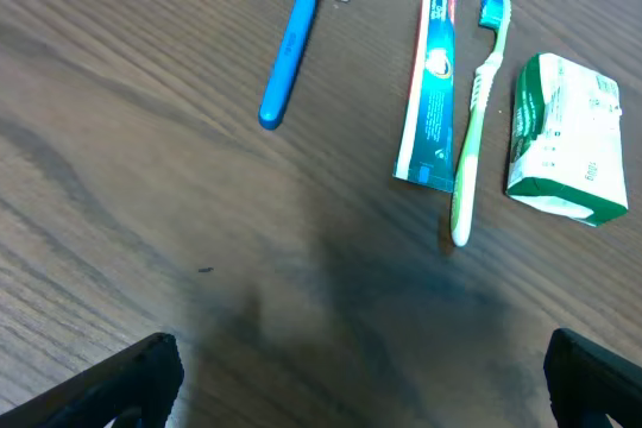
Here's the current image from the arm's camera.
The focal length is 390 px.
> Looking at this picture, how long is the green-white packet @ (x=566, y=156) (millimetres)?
~85 millimetres
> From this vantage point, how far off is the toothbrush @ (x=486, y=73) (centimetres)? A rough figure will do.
~23 centimetres
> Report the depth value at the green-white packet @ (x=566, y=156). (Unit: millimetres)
~187 millimetres
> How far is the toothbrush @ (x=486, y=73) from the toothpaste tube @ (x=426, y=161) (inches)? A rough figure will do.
~3 inches
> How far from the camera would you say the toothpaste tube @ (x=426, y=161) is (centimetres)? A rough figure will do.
~20 centimetres
